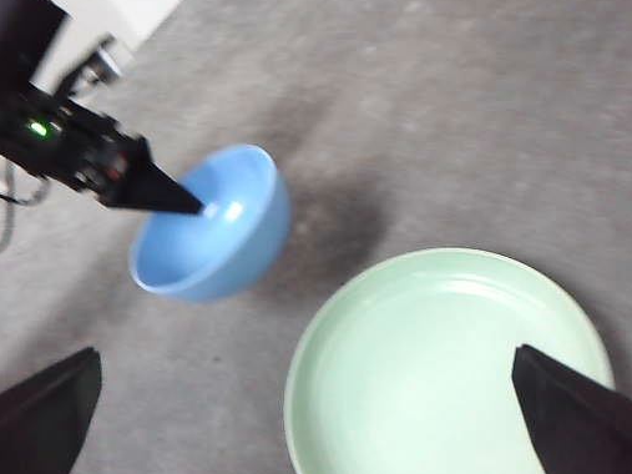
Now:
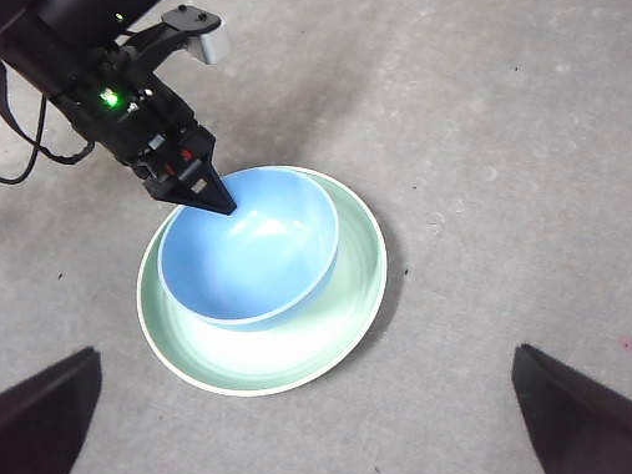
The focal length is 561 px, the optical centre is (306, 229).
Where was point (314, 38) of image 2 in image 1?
[514, 79]
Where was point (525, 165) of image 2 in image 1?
out of view
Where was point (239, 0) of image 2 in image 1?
[423, 42]
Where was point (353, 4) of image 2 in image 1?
[566, 34]
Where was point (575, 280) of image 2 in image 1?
out of view
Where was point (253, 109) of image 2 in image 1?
[434, 170]
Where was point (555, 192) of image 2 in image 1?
out of view
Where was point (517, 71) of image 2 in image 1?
out of view
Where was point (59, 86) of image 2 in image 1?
moved
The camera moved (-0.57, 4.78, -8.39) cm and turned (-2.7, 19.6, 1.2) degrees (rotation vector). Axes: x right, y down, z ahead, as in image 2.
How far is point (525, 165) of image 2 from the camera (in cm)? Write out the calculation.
Same point in image 1: out of view, so can't triangulate
Depth by eye ≈ 47.6 cm
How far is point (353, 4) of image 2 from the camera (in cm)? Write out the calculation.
Same point in image 1: (566, 34)
Lens distortion: small
Corrected for the turn = (566, 34) rotated by (2.7, -19.6, -1.2) degrees = (356, 19)
Shift in y = 19 − 4 = 15 px
Pixels from centre = 19 − 229 = -210 px
Depth = (focal length × move down − pixels from centre × move ahead) / shift = (561 × 4.78 − (-210) × (-8.39)) / 15 = (2681.58 − 1761.9) / 15 = 919.68 / 15 = 61.3 cm
